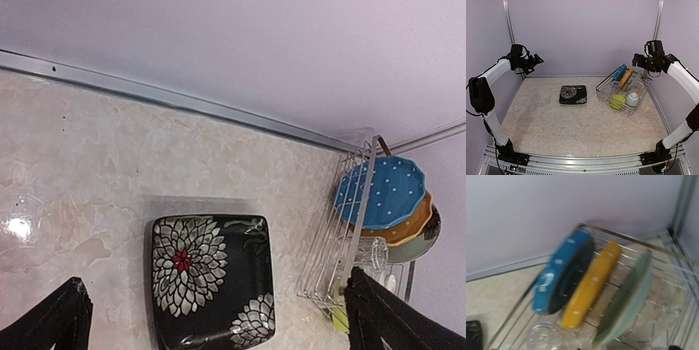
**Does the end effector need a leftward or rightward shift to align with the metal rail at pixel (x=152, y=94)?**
Left, judging by the image.

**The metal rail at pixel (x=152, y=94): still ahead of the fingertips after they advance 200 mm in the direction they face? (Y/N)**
Y.

